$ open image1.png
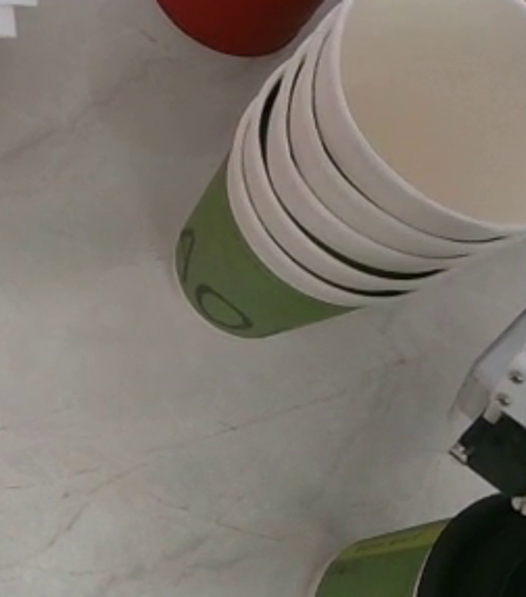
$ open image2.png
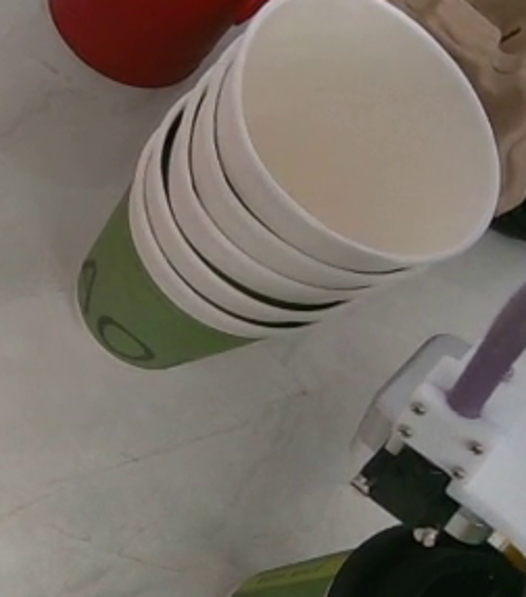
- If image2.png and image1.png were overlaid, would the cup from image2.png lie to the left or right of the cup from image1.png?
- left
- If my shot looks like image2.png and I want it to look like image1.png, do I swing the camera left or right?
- left
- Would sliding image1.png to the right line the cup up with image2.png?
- no
